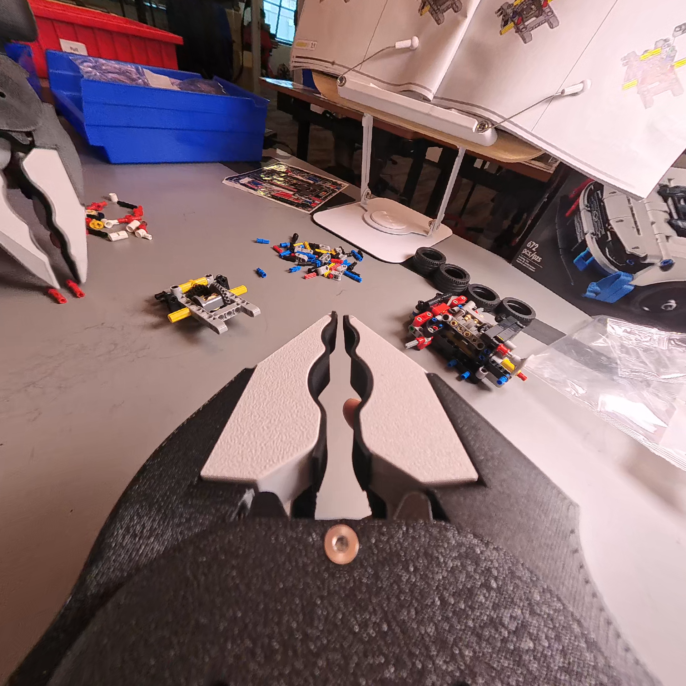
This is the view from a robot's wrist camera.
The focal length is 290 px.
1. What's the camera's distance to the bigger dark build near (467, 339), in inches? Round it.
10 in
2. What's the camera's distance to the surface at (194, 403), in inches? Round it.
8 in
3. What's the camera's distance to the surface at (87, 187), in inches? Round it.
15 in
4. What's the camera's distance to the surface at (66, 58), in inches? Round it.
19 in
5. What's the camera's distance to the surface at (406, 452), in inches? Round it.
3 in
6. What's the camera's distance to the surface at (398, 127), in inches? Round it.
58 in
